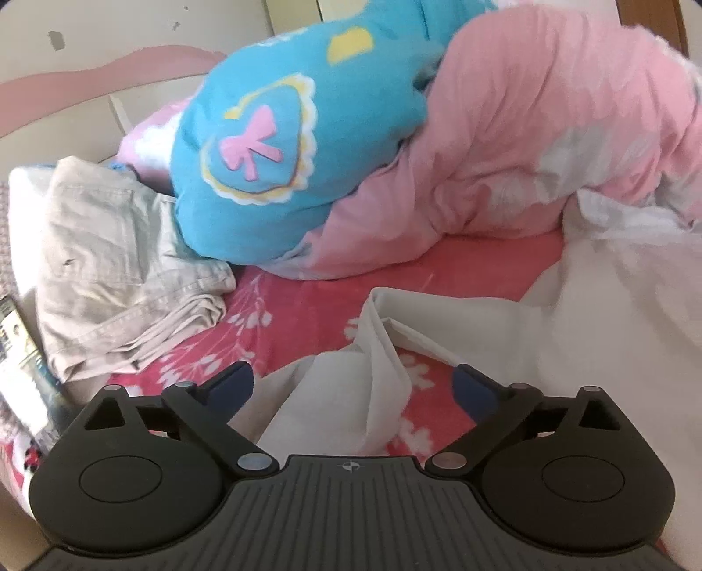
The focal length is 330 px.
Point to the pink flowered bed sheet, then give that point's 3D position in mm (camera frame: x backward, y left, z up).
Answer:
(281, 308), at (-329, 71, -16)

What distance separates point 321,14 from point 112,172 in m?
1.88

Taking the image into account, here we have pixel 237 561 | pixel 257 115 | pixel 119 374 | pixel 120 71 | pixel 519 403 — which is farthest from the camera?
pixel 120 71

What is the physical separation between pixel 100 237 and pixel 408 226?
32.9cm

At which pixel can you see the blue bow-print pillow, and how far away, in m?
[285,145], 0.226 m

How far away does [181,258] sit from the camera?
1.152 feet

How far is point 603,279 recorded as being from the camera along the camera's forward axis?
0.763ft

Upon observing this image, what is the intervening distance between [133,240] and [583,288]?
0.46m

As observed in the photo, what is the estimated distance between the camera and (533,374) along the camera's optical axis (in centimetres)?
17.8

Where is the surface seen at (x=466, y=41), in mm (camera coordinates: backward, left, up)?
(-215, -101, 220)

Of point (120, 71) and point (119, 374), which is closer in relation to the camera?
point (119, 374)

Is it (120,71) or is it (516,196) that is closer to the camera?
(516,196)

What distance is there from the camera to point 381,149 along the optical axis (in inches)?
9.34

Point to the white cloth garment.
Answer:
(382, 365)

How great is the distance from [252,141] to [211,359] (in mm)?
197

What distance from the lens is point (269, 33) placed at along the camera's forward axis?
4.970ft

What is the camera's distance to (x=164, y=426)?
0.08m

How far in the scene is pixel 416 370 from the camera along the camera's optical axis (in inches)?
8.88

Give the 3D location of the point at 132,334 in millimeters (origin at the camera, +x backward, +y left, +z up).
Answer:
(-274, 218, -42)

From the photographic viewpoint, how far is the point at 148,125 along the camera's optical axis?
1.489 ft
